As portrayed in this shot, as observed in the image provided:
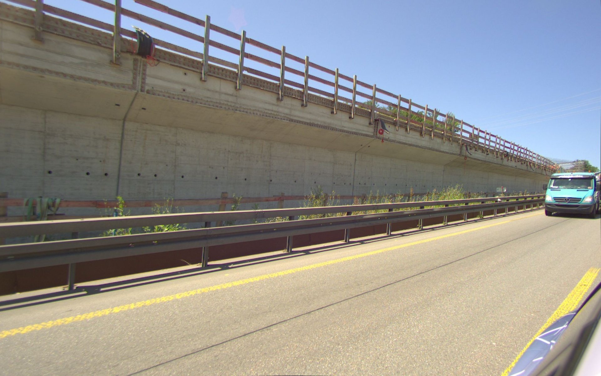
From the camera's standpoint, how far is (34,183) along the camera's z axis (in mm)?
7180

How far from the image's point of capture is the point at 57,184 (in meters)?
7.46

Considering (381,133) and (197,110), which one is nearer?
(197,110)

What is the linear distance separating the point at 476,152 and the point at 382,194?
43.5 ft

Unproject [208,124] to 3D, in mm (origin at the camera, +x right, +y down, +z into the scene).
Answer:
(-2703, -1771, 9584)

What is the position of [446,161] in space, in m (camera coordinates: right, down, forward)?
(10.16, -1.47, 21.10)

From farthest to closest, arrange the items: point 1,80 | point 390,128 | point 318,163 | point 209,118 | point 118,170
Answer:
point 390,128
point 318,163
point 209,118
point 118,170
point 1,80

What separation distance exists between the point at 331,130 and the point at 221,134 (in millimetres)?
4358

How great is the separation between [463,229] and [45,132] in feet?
40.3

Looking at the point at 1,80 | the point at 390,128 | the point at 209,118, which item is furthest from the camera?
the point at 390,128

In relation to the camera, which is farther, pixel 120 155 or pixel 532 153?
pixel 532 153

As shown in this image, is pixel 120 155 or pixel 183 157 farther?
pixel 183 157

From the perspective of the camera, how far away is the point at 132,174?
335 inches

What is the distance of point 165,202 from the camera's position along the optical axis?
7378 mm

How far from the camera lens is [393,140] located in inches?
597

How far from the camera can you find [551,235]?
9338mm

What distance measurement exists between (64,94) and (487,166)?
28.8 metres

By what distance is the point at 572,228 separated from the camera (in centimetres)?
1091

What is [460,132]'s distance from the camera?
2008cm

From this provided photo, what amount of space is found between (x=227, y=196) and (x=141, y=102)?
3.83 meters

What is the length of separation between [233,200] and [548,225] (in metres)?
11.7

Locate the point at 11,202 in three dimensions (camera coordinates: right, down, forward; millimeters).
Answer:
(-5225, 316, 5705)

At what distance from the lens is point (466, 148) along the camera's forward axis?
21.2 m
